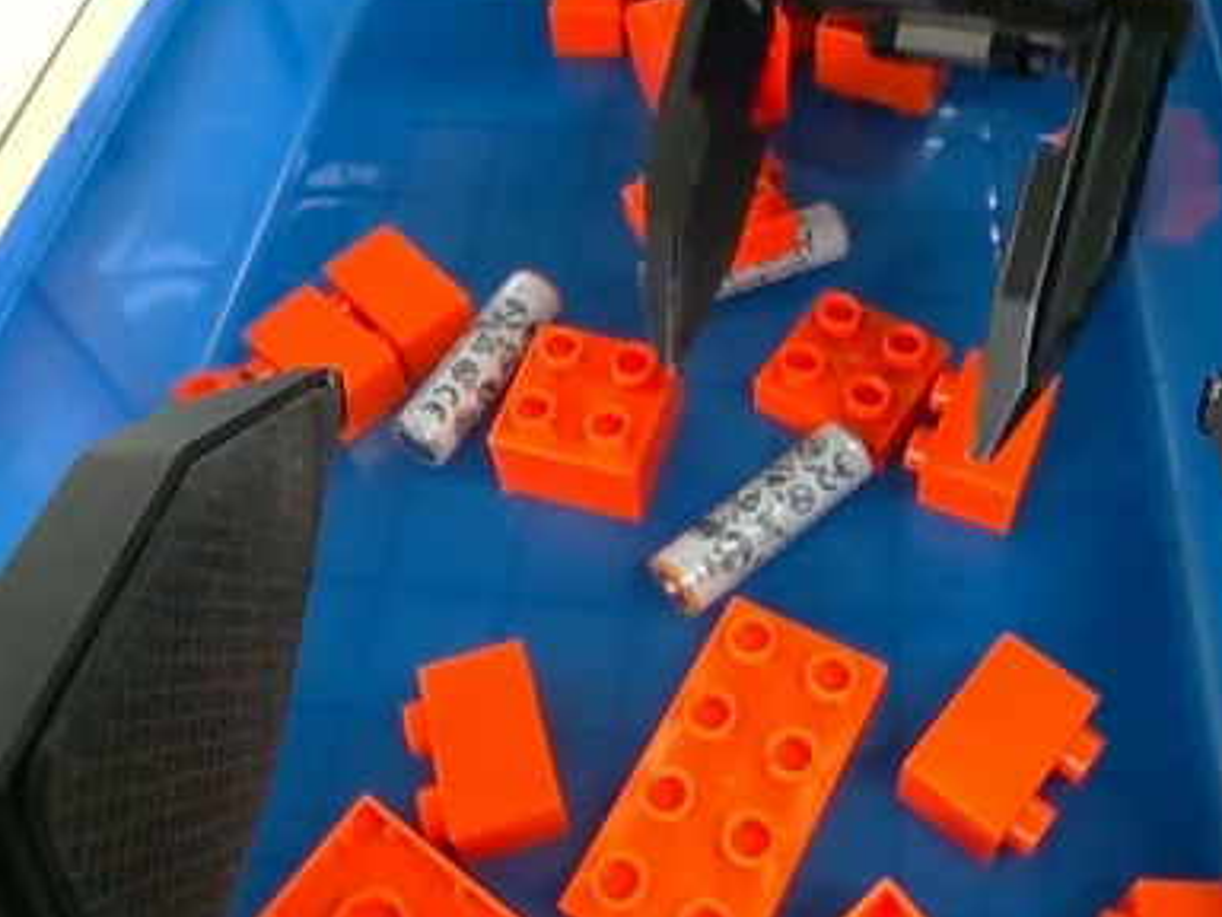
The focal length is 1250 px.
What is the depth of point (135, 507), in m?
0.070
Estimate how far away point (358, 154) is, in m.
0.306
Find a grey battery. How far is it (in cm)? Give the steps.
Position in the image: (819, 472)
Opposite edges: (667, 591), (861, 441)
Apparent size = √((861 - 667)² + (591 - 441)²) = 245 px
Physical size ≈ 4.6 cm
Depth = focal length × physical size / apparent size = 1250 × 4.6 / 245 = 23.5 cm
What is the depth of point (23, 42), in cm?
34.7
